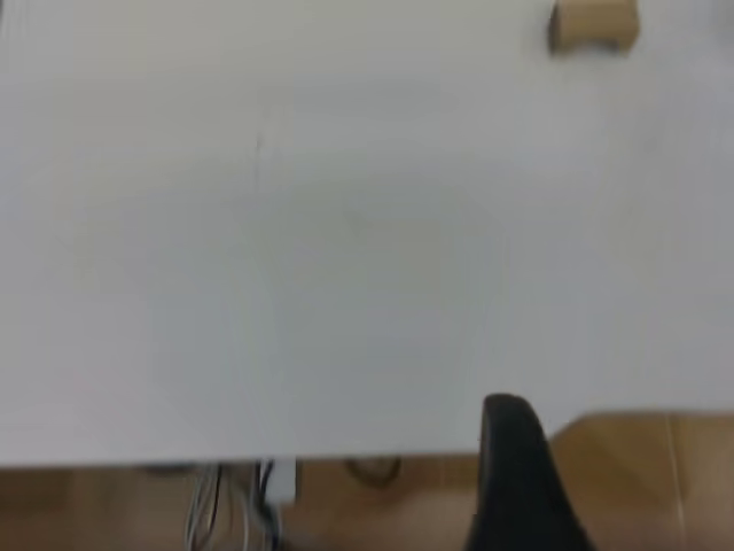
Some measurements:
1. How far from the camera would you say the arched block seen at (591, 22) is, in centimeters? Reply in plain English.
The arched block seen at (591, 22) lies at roughly 49.4 centimeters from the camera.
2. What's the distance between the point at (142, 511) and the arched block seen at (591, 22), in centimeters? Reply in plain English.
Taking depth into account, the point at (142, 511) and the arched block seen at (591, 22) are 97.6 centimeters apart.
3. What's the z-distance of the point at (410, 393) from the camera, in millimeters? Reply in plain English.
In this image, the depth of the point at (410, 393) is roughly 449 millimeters.
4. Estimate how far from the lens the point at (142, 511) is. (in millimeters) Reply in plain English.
The camera sees the point at (142, 511) at a depth of 1120 millimeters.
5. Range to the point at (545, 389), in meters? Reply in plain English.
The z-distance from the camera to the point at (545, 389) is 0.447 meters.
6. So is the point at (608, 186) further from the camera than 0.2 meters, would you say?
Yes.
